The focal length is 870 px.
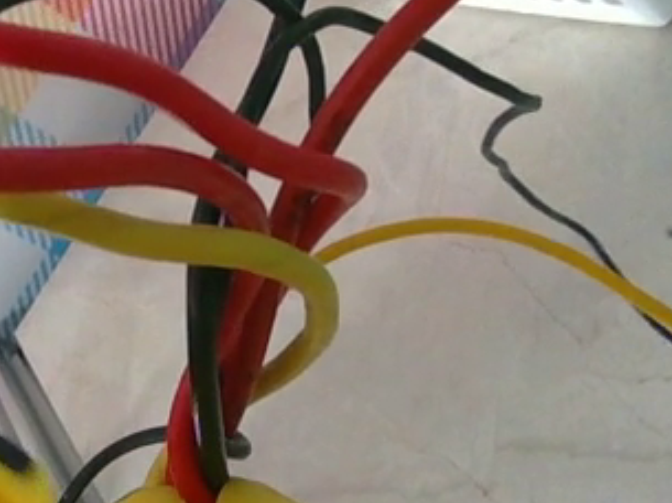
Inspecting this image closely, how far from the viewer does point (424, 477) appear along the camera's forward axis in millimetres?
366

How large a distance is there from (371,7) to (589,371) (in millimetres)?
279

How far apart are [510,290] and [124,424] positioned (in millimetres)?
257

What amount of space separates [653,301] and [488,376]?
70 millimetres

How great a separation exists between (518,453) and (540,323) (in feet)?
0.17

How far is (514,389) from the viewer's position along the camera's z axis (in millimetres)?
356

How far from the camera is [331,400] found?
0.42 m

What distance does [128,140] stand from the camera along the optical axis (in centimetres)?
72.5

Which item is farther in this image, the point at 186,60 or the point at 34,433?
the point at 186,60

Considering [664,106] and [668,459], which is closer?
[668,459]

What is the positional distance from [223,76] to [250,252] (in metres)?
0.55

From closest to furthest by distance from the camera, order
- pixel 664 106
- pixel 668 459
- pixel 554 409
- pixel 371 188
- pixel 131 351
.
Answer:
pixel 668 459 → pixel 554 409 → pixel 664 106 → pixel 371 188 → pixel 131 351

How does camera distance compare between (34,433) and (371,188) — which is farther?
(34,433)

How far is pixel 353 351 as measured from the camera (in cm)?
42.0

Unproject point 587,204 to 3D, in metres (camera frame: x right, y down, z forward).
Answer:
(0.100, -0.020, 0.372)

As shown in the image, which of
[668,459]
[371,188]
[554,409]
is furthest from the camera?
[371,188]

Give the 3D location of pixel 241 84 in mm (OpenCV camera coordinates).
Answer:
(-66, -116, 595)

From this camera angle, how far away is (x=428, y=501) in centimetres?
35.9

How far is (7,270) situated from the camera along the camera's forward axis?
703 millimetres

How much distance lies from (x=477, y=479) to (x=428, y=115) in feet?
0.62

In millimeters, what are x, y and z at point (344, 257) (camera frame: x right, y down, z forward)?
(3, 3, 452)

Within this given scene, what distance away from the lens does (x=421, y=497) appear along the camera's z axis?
1.186 feet

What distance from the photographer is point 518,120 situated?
0.41 m
